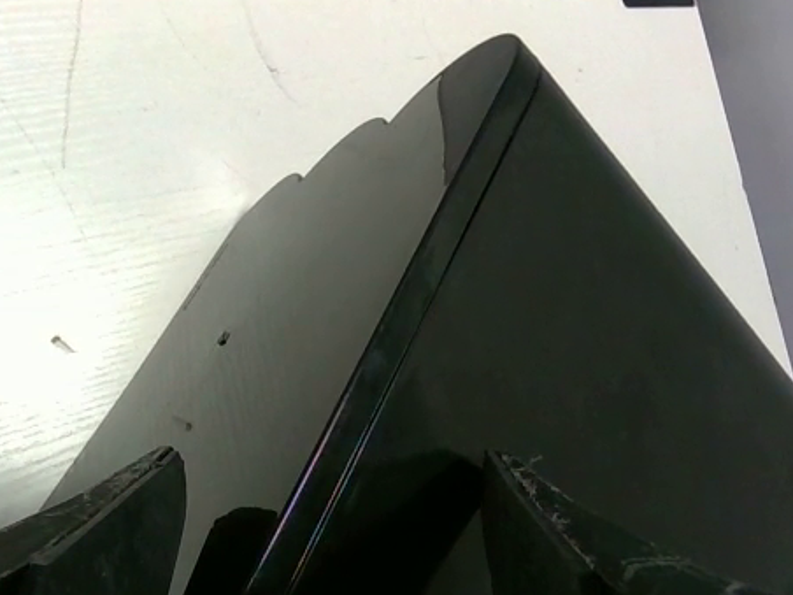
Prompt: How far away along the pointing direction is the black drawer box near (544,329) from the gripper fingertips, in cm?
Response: 3.1 cm

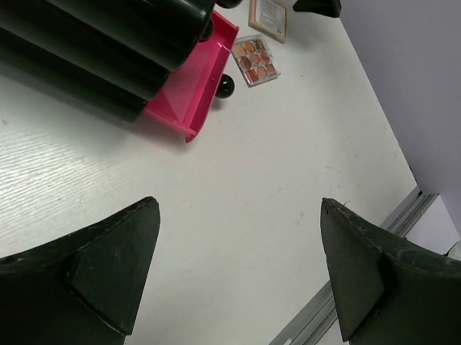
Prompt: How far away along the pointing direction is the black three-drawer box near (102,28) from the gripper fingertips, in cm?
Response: 12.0 cm

